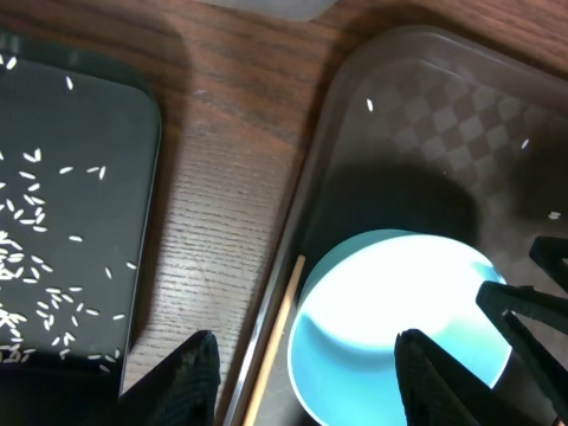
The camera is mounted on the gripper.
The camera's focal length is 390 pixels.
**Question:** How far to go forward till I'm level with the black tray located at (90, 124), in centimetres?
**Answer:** ~11.7 centimetres.

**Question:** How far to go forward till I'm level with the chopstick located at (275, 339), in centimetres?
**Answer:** ~10.5 centimetres.

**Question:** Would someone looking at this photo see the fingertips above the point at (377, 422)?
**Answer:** Yes.

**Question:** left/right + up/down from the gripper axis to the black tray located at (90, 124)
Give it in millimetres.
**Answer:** Left: 107 millimetres and up: 29 millimetres.

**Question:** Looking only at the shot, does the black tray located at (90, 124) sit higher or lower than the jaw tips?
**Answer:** Higher.

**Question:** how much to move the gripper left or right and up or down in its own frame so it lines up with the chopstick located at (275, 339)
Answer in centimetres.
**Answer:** Left: 2.0 centimetres and down: 9.9 centimetres.

